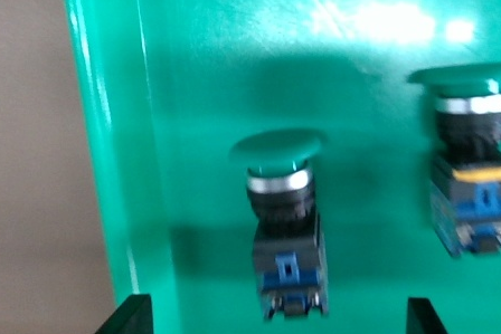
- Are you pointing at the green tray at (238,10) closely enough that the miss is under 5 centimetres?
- Nope.
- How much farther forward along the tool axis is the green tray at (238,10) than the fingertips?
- 4.5 centimetres.
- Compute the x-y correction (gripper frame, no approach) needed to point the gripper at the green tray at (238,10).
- 2.2 centimetres to the left / 11.9 centimetres up.
